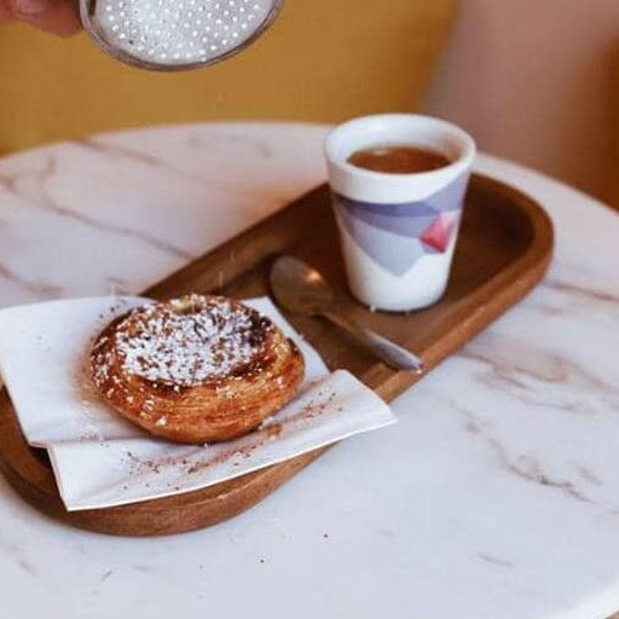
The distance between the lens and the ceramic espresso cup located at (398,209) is 91 cm.
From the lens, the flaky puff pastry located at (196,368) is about 85 cm away.
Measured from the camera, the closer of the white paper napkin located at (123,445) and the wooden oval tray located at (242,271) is the white paper napkin.
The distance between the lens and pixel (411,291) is 93 cm.
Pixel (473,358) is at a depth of 91 cm.
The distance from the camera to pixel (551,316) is 93 cm.
